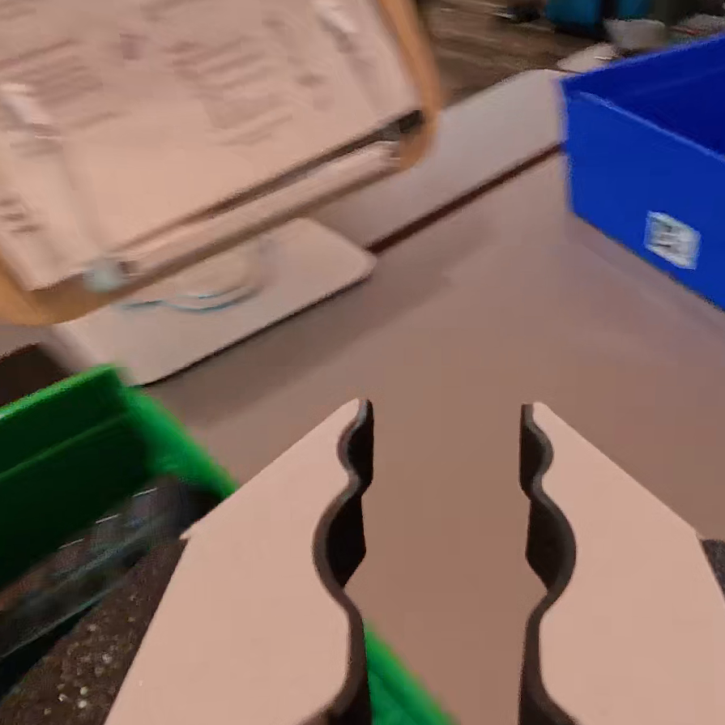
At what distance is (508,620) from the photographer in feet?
0.951

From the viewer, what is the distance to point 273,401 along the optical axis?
44.6 cm

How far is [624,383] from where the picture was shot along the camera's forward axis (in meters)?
0.408

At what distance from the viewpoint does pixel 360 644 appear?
0.074 meters

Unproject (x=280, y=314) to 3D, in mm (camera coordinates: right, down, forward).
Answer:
(-58, -30, 517)

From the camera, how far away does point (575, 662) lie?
0.068 meters

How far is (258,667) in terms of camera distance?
72 mm

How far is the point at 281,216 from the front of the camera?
1.412ft

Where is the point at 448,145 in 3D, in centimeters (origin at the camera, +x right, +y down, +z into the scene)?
(9.7, -22.0, 73.5)

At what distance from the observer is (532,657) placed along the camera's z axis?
7.0 cm

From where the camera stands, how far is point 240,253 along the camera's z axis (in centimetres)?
58.5
